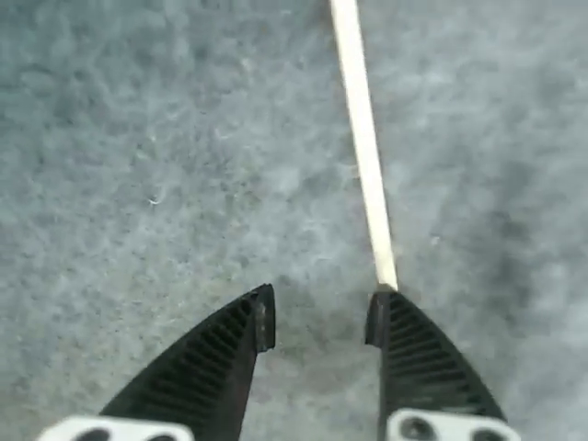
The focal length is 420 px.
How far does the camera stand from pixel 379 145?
11.7 cm

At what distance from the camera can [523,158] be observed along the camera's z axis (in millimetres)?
123

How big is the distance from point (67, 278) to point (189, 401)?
0.083m

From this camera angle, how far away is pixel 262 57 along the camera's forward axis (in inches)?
4.06

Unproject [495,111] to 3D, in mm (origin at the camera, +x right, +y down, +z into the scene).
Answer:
(55, -30, 116)

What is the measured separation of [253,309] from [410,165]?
2.39 inches

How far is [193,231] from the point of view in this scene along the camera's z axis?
0.432 ft

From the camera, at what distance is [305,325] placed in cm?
14.6

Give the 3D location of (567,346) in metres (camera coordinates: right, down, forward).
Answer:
(0.097, 0.045, 0.150)

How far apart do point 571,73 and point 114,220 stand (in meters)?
0.138

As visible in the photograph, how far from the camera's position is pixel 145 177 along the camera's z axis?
0.408 ft

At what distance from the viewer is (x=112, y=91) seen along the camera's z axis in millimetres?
113

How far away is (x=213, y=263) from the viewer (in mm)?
137

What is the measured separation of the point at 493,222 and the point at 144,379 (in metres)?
0.108

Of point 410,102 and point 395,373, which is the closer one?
point 395,373

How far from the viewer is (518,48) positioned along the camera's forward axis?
108 mm

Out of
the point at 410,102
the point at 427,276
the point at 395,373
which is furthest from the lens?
the point at 427,276

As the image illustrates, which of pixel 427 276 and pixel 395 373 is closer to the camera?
pixel 395 373

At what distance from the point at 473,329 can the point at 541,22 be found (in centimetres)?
9.8

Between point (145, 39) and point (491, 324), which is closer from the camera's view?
point (145, 39)

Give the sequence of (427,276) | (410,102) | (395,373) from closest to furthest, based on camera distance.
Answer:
(395,373), (410,102), (427,276)

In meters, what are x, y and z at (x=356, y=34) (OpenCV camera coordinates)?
(0.015, -0.046, 0.103)

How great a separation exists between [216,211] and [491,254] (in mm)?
89
